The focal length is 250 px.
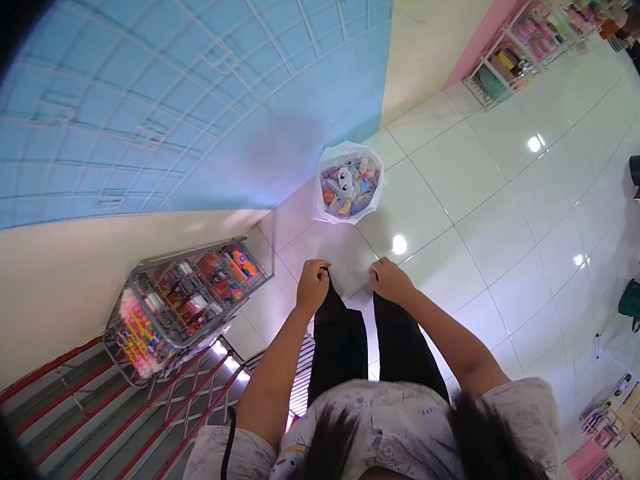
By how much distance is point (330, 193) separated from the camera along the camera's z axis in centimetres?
98.3

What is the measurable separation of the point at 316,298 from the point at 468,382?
358 mm

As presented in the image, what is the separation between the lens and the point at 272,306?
128.4 cm

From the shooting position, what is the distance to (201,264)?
966 millimetres

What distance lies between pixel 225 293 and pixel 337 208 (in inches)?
23.29

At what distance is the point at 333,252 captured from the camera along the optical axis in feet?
3.842

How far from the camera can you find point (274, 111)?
1.491 ft

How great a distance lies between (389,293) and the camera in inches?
19.94

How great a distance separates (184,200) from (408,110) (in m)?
1.033

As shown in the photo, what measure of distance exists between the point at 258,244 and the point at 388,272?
2.758 feet

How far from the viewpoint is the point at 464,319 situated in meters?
1.085

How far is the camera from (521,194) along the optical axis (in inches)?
37.41

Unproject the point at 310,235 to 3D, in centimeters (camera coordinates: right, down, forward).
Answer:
(-4.5, -2.2, 118.3)

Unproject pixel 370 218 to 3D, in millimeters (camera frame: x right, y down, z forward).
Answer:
(234, -99, 1137)

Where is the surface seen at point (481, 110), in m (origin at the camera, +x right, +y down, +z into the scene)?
(0.800, -0.674, 0.919)

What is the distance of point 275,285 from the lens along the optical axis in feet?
4.133
